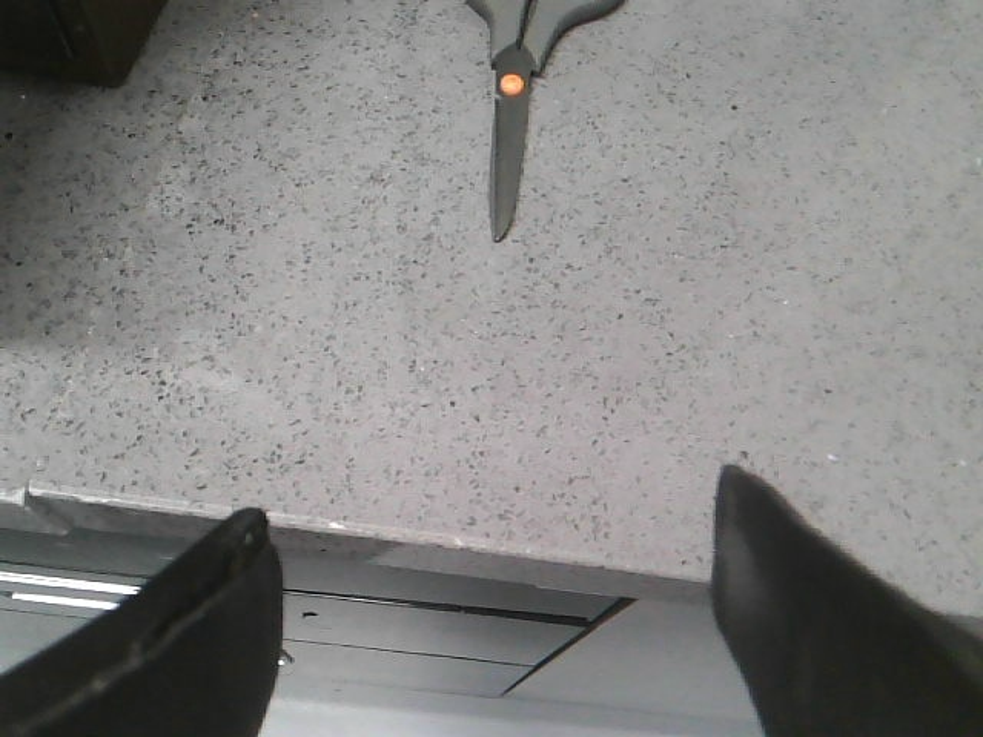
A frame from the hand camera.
1. Sideways adjustment for the scissors at (x=510, y=94) (mm)? Use signs: + is left.
-6
2. Compute the distance along the gripper's forward axis from the finger tips to the scissors at (x=510, y=94). [mm]
252
